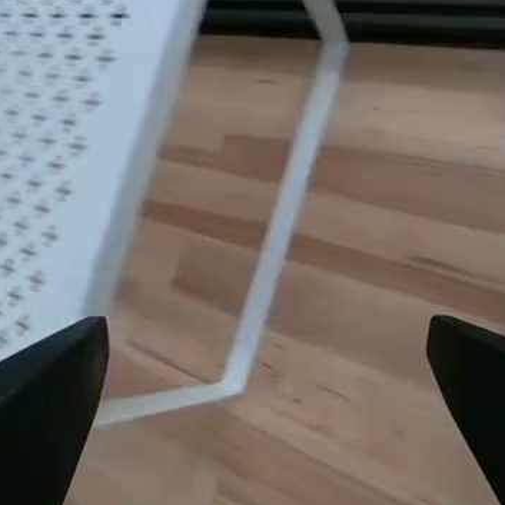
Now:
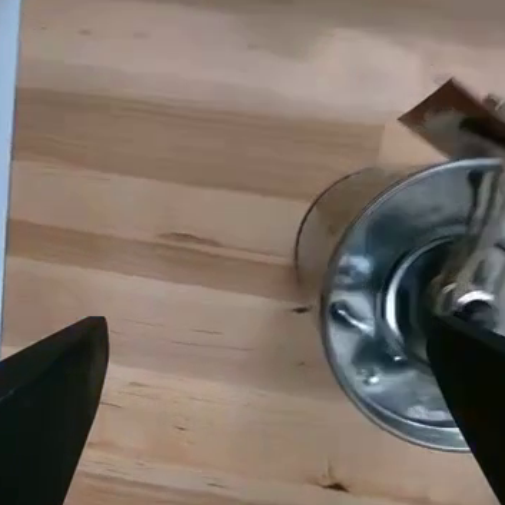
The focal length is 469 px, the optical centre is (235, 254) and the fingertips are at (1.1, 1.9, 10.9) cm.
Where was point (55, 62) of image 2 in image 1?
[352, 128]
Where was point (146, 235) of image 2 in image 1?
[396, 256]
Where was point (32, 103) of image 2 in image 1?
[329, 154]
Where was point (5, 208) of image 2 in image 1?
[292, 224]
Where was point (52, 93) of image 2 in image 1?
[347, 149]
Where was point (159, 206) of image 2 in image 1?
[413, 235]
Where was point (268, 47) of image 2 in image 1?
out of view
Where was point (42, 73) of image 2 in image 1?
[341, 135]
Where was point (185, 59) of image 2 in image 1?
[453, 128]
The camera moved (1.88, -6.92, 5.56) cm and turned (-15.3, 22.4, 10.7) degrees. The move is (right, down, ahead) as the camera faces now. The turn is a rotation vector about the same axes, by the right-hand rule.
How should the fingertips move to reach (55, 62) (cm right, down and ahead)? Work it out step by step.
In image 1: (352, 128)
Lens distortion: small
With the camera's turn undone = (352, 128) rotated by (15.3, -22.4, -10.7) degrees = (127, -23)
Parallax in y = -23 - 62 = -85 px
Pixels from centre = -23 - 254 = -277 px
Depth = (focal length × move down - pixels from centre × move ahead) / parallax = (469 × (-6.92) - (-277) × 5.56) / (-85) = (-3245.48 - (-1540.12)) / (-85) = -1705.36 / (-85) = 20.1 cm
Right of the camera = (x - centre x) × depth / focal length = (55 - 235) × 20.1 / 469 = -7.7 cm
Down from the camera = (y - centre y) × depth / focal length = (62 - 254) × 20.1 / 469 = -8.2 cm
From the fingertips = (right, down, depth) - fingertips = (-7.7, -8.2, 20.1) - (1.1, 1.9, 10.9) = (-8.8, -10.1, 9.2) cm
Would the fingertips close on that exact spot? no
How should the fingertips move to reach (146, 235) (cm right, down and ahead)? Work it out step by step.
In image 1: (396, 256)
Lens distortion: small
With the camera's turn undone = (396, 256) rotated by (15.3, -22.4, -10.7) degrees = (195, 117)
Parallax in y = 117 - 235 = -118 px
Pixels from centre = 117 - 254 = -137 px
Depth = (focal length × move down - pixels from centre × move ahead) / parallax = (469 × (-6.92) - (-137) × 5.56) / (-118) = (-3245.48 - (-761.72)) / (-118) = -2483.76 / (-118) = 21.0 cm
Right of the camera = (x - centre x) × depth / focal length = (146 - 235) × 21.0 / 469 = -4.0 cm
Down from the camera = (y - centre y) × depth / focal length = (235 - 254) × 21.0 / 469 = -0.9 cm
From the fingertips = (right, down, depth) - fingertips = (-4.0, -0.9, 21.0) - (1.1, 1.9, 10.9) = (-5.1, -2.8, 10.1) cm
Would the fingertips close on that exact spot? no
